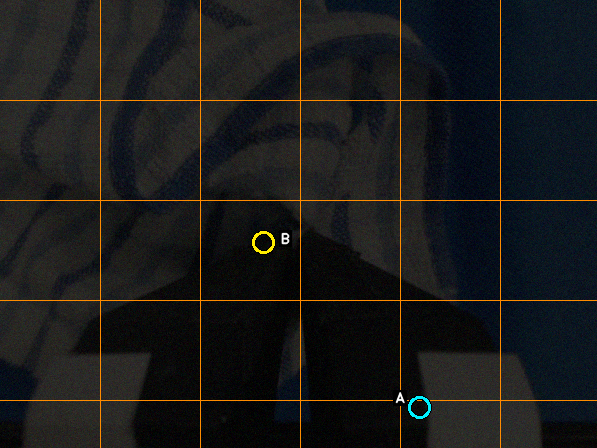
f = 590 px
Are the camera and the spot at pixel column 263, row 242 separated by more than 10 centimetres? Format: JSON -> {"value": true}
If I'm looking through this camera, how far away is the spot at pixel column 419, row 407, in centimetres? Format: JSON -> {"value_cm": 7.2}
